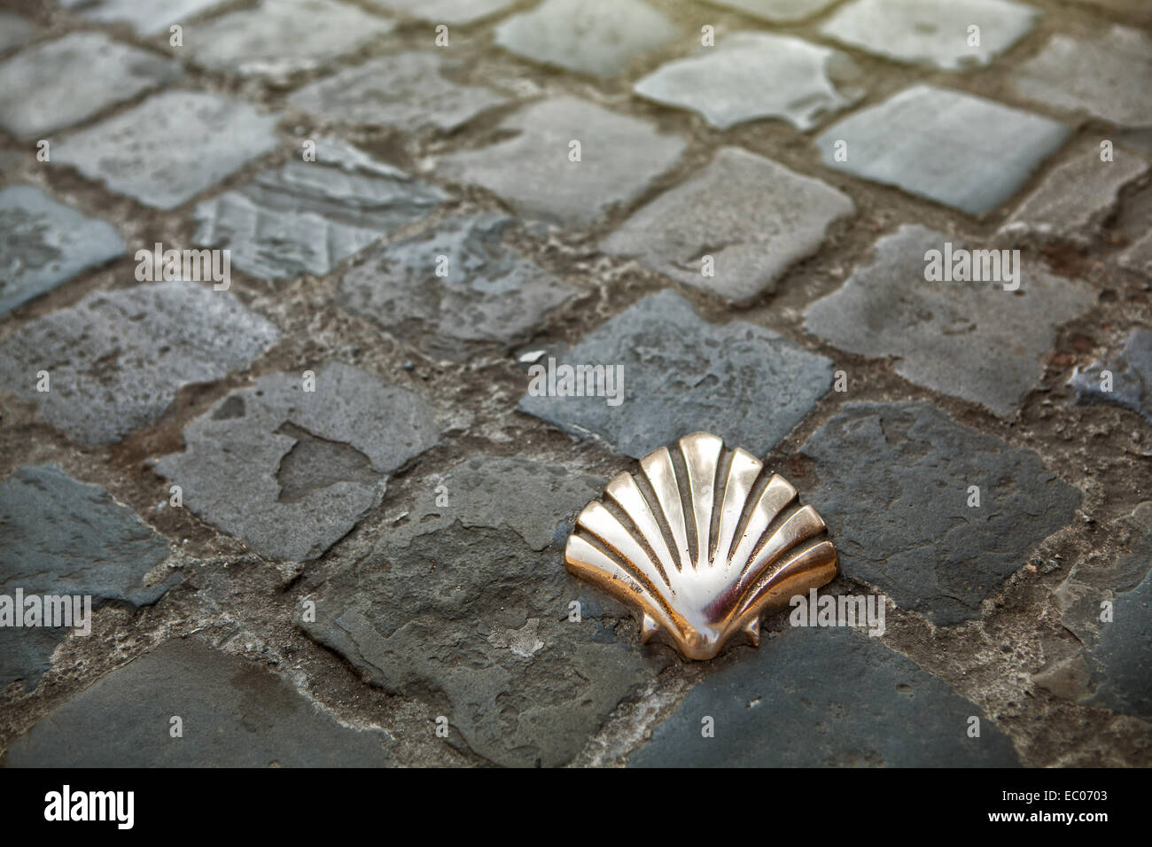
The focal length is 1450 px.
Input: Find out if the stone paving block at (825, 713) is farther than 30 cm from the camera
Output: Yep.
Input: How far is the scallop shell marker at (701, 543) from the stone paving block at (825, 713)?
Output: 8.6 cm.
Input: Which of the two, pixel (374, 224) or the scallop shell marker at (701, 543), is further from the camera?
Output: Pixel (374, 224).
